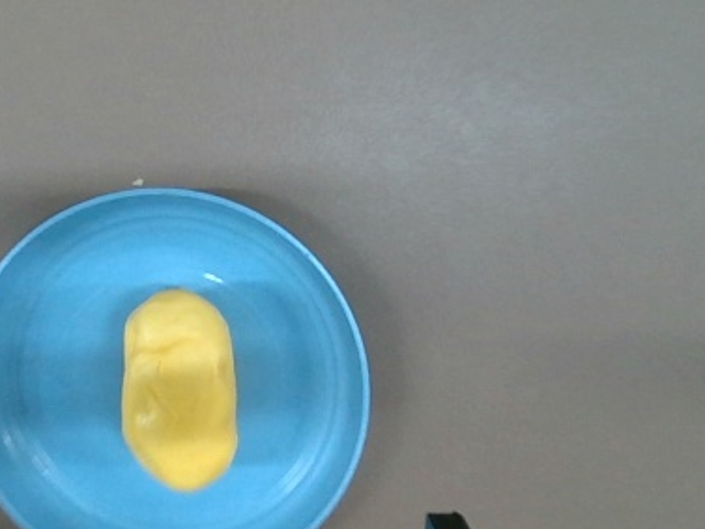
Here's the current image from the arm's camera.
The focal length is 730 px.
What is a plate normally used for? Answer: Holding or serving food
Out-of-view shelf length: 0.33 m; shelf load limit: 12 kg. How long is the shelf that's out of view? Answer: The shelf is 0.33 m long.
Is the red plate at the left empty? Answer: The plate is blue, and it isn't empty.
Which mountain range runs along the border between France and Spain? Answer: The Pyrenees run along the border between France and Spain.
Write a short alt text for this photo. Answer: Yellow lump on a round blue dish
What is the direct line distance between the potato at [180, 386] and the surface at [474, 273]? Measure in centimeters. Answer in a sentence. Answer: The vector from the potato at [180, 386] to the surface at [474, 273] has a length of 15.1 centimeters.
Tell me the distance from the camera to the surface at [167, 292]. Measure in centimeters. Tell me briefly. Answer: The surface at [167, 292] sits 31.8 centimeters from the camera.
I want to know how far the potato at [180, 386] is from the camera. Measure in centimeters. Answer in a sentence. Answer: The distance from the camera to the potato at [180, 386] is 30.0 centimeters.
